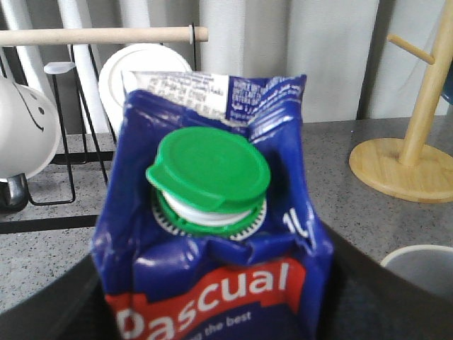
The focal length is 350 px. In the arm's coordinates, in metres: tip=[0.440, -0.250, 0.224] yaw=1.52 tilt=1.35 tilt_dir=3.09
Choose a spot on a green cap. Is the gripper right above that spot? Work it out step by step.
Green cap: at (208, 166)
Going straight down, the gripper lands at: (225, 255)
Error right in the image ~ -0.005 m
Error up in the image ~ -0.012 m (measured in the arm's xy plane; from this camera angle, the point appears above the landing spot)
Image right, in the arm's axes = (cos(yaw), sin(yaw)) = (cos(1.52), sin(1.52)) = (0.051, 0.999)
Image up, in the arm's axes = (-sin(yaw), cos(yaw)) = (-0.999, 0.051)
Move = error right * image right + error up * image up = -0.005 * (0.051, 0.999) + (-0.012) * (-0.999, 0.051) = (0.012, -0.006) m
New position = tip + move = (0.440, -0.250) + (0.012, -0.006) = (0.452, -0.256) m
Distance to move = sqrt(0.012**2 + (-0.006)**2) = 0.013 m
Lined up (within 0.02 m)? 0.013 < 0.02, so yes
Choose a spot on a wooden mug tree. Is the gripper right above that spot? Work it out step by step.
Wooden mug tree: at (406, 169)
Going straight down, the gripper lands at: (225, 255)
Error right in the image ~ 0.222 m
Error up in the image ~ 0.262 m
Image right, in the arm's axes = (cos(yaw), sin(yaw)) = (cos(1.52), sin(1.52)) = (0.051, 0.999)
Image up, in the arm's axes = (-sin(yaw), cos(yaw)) = (-0.999, 0.051)
Move = error right * image right + error up * image up = 0.222 * (0.051, 0.999) + 0.262 * (-0.999, 0.051) = (-0.250, 0.235) m
New position = tip + move = (0.440, -0.250) + (-0.250, 0.235) = (0.190, -0.015) m
Distance to move = sqrt((-0.250)**2 + 0.235**2) = 0.343 m
Lined up (within 0.02 m)? 0.343 >= 0.02, so no
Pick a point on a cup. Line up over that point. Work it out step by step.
Cup: at (423, 265)
Going straight down, the gripper lands at: (225, 255)
Error right in the image ~ 0.118 m
Error up in the image ~ 0.057 m (measured in the arm's xy plane; from this camera angle, the point appears below the landing spot)
Image right, in the arm's axes = (cos(yaw), sin(yaw)) = (cos(1.52), sin(1.52)) = (0.051, 0.999)
Image up, in the arm's axes = (-sin(yaw), cos(yaw)) = (-0.999, 0.051)
Move = error right * image right + error up * image up = 0.118 * (0.051, 0.999) + 0.057 * (-0.999, 0.051) = (-0.051, 0.121) m
New position = tip + move = (0.440, -0.250) + (-0.051, 0.121) = (0.389, -0.129) m
Distance to move = sqrt((-0.051)**2 + 0.121**2) = 0.131 m
Lined up already (within 0.02 m)? 0.131 >= 0.02, so no
